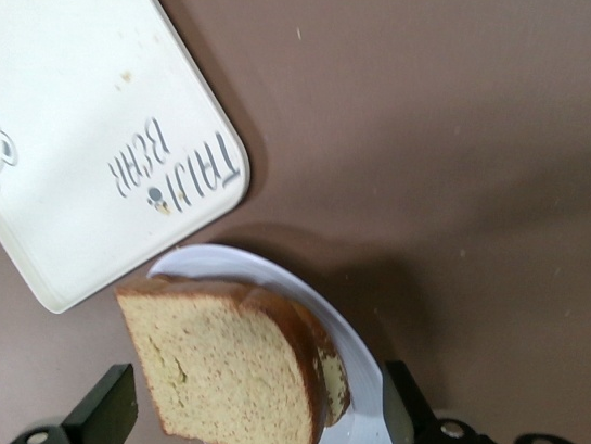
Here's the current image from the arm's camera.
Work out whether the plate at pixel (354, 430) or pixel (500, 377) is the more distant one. plate at pixel (354, 430)
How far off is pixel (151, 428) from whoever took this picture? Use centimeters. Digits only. 49.1
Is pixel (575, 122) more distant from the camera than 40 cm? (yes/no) No
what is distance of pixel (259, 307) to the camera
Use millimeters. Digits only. 220
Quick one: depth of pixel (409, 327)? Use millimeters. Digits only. 256
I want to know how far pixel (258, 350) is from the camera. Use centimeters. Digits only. 22.4
